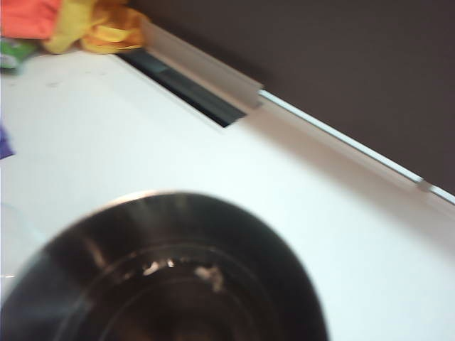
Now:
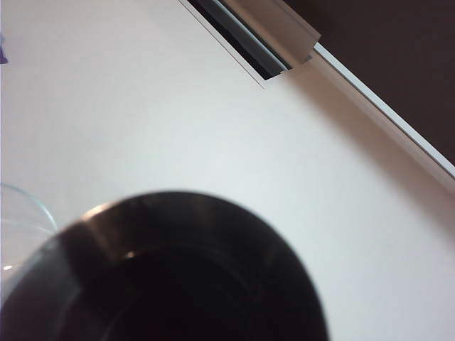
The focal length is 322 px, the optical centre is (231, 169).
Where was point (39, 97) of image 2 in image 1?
[42, 175]
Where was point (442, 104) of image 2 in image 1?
[368, 115]
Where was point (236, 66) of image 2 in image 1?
[199, 122]
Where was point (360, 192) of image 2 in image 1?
[316, 200]
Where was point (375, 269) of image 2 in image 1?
[336, 261]
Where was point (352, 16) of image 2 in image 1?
[281, 65]
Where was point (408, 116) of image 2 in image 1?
[348, 132]
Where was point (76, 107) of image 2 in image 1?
[71, 177]
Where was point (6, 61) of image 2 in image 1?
[16, 154]
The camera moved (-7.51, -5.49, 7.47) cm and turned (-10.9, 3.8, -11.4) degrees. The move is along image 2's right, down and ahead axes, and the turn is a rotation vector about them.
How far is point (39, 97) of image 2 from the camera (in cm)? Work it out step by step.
Same point in image 1: (42, 175)
Lens distortion: small
Without the rotation = (42, 175) rotated by (10.9, -3.8, 11.4) degrees = (16, 70)
Disparity in y = 70 - 97 = -27 px
Pixels from centre = 70 - 169 = -99 px
Depth = (focal length * move down - pixels from centre * move ahead) / disparity = (322 * (-5.49) - (-99) * 7.47) / (-27) = (-1767.78 - (-739.53)) / (-27) = -1028.25 / (-27) = 38.1 cm
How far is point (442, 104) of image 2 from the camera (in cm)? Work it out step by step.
Same point in image 1: (368, 115)
Lens distortion: small
Without the rotation = (368, 115) rotated by (10.9, -3.8, 11.4) degrees = (363, 79)
Disparity in x = 363 - 442 = -79 px
Pixels from centre = 363 - 231 = 132 px
Depth = (focal length * move right - pixels from centre * move ahead) / disparity = (322 * (-7.51) - 132 * 7.47) / (-79) = (-2418.22 - 986.04) / (-79) = -3404.26 / (-79) = 43.1 cm
